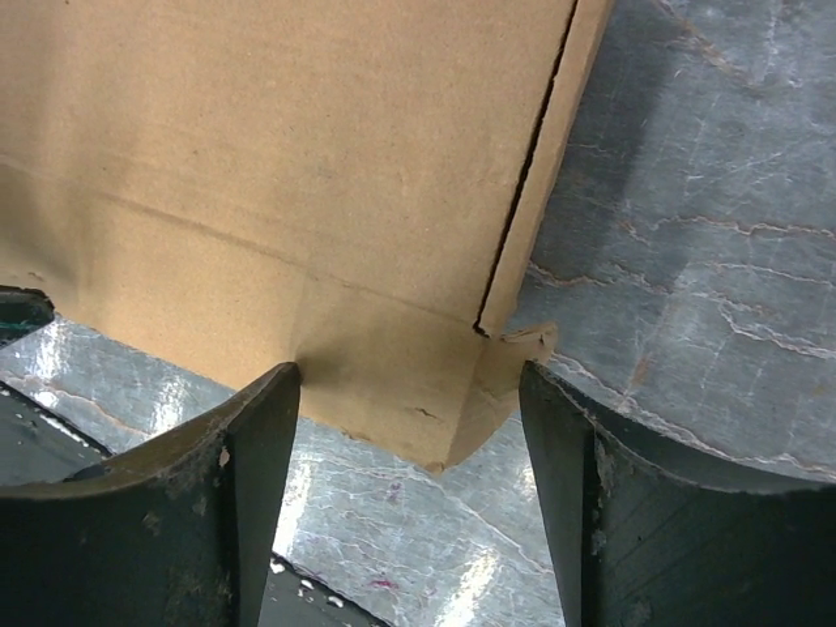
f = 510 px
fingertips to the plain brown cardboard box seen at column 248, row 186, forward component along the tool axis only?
3.4cm

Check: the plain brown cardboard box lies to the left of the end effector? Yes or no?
Yes

